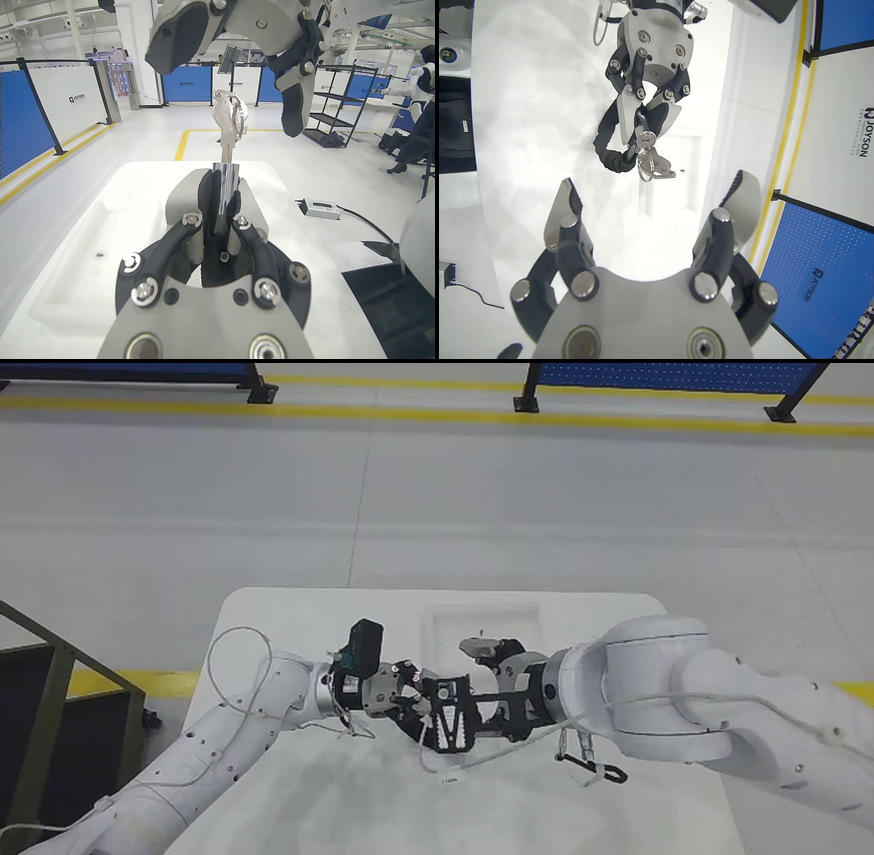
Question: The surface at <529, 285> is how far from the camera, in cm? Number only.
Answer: 6.8

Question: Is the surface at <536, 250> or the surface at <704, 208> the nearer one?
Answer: surface at <536, 250>

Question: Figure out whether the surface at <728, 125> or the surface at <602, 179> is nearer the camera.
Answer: surface at <602, 179>

